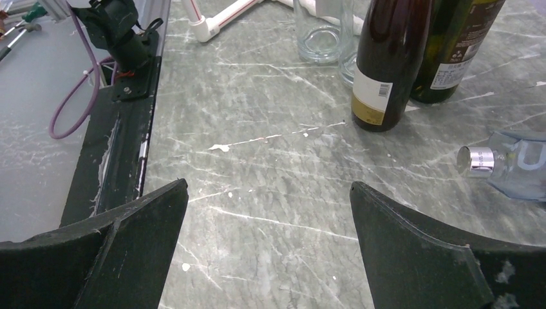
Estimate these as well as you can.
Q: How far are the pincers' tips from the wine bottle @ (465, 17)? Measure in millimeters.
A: 307 mm
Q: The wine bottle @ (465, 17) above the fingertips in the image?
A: yes
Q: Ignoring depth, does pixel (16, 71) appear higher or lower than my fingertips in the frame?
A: higher
